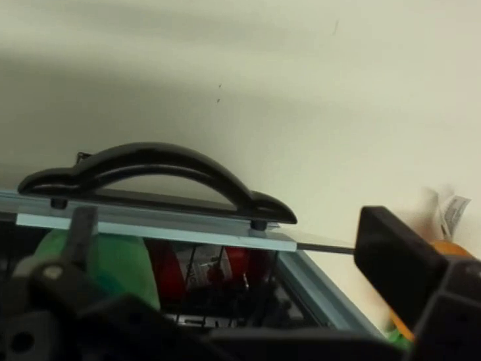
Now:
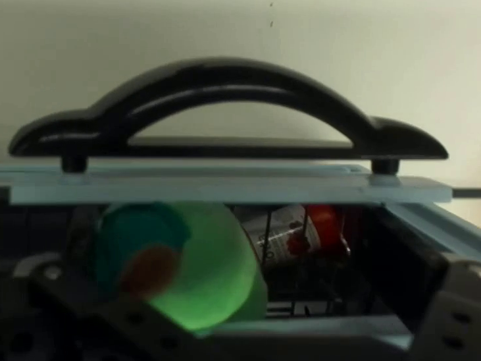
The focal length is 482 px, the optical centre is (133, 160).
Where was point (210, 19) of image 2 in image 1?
[172, 92]
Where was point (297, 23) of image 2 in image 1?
[240, 103]
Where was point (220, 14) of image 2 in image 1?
[181, 89]
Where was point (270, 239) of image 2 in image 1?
[194, 268]
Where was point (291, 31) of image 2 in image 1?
[235, 109]
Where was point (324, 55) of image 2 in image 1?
[258, 129]
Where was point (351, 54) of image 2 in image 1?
[279, 131]
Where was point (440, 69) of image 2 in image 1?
[347, 150]
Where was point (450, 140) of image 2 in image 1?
[349, 205]
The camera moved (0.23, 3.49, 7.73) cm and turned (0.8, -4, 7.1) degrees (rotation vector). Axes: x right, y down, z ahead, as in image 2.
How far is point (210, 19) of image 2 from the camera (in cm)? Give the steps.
In image 1: (172, 92)
Lens distortion: small
Corrected for the turn = (172, 92) rotated by (-0.8, 4, -7.1) degrees = (198, 92)
Disparity in y = 92 - 19 = 73 px
Pixels from centre = 92 - 160 = -68 px
Depth = (focal length * move down - pixels from centre * move ahead) / disparity = (482 * 3.49 - (-68) * 7.73) / 73 = (1682.18 - (-525.64)) / 73 = 2207.82 / 73 = 30.2 cm
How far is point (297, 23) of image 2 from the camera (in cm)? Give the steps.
In image 1: (240, 103)
Lens distortion: small
Corrected for the turn = (240, 103) rotated by (-0.8, 4, -7.1) degrees = (268, 94)
Disparity in y = 94 - 23 = 71 px
Pixels from centre = 94 - 160 = -66 px
Depth = (focal length * move down - pixels from centre * move ahead) / disparity = (482 * 3.49 - (-66) * 7.73) / 71 = (1682.18 - (-510.18)) / 71 = 2192.36 / 71 = 30.9 cm
